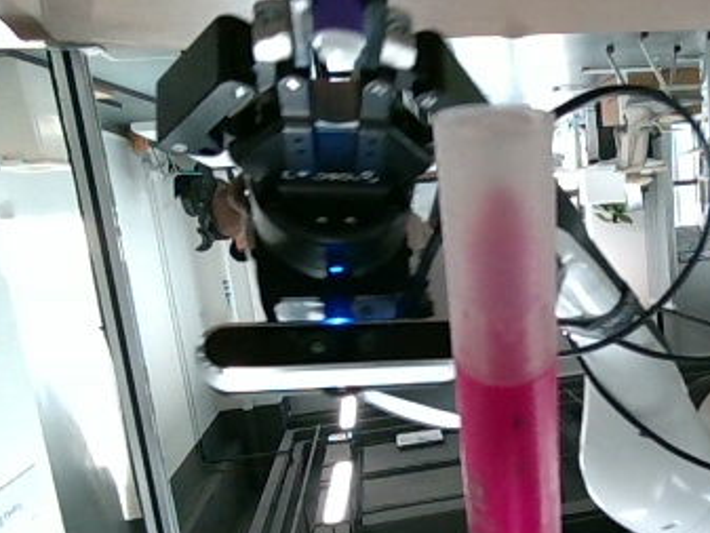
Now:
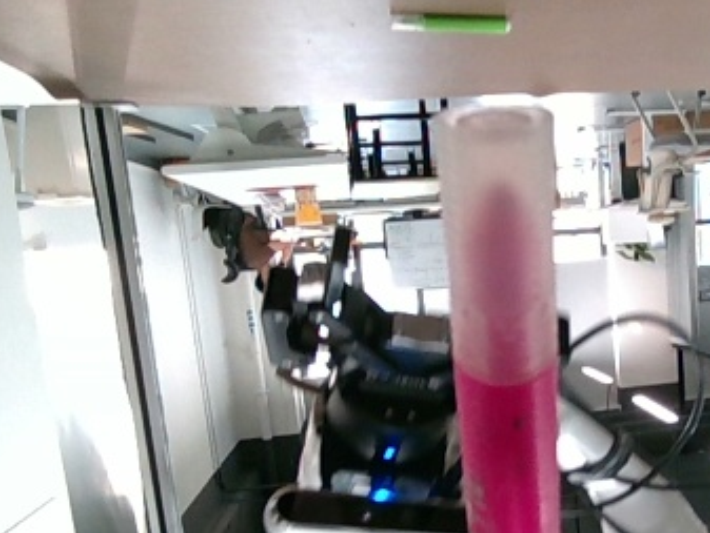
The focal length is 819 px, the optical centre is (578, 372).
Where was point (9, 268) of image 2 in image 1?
out of view
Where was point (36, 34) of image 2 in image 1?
out of view
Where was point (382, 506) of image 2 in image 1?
moved
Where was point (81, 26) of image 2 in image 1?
out of view
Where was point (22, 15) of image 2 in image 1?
out of view
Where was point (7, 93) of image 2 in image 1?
out of view
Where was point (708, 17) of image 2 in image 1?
out of view
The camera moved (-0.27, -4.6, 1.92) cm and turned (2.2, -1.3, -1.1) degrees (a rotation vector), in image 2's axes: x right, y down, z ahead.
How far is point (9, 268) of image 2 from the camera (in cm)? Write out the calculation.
Match in image 1: out of view, so can't triangulate
Estimated depth ≈ 283.7 cm
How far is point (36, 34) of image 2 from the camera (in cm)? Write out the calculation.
Match in image 1: out of view, so can't triangulate
Estimated depth ≈ 84.4 cm
